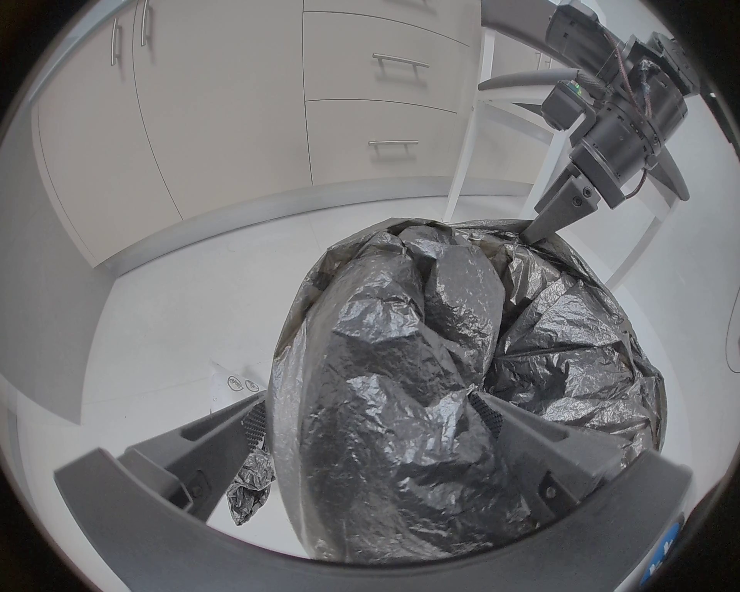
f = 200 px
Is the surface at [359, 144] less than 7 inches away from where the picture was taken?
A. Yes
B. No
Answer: B. No
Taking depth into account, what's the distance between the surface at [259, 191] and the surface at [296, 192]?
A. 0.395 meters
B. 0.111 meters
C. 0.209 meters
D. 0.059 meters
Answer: B. 0.111 meters
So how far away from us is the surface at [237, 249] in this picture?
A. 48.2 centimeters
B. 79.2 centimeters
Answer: A. 48.2 centimeters
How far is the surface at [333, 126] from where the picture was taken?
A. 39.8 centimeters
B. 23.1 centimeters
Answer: A. 39.8 centimeters
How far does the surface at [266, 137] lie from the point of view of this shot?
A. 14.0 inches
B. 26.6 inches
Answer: A. 14.0 inches
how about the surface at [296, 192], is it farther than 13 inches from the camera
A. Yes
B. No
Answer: A. Yes
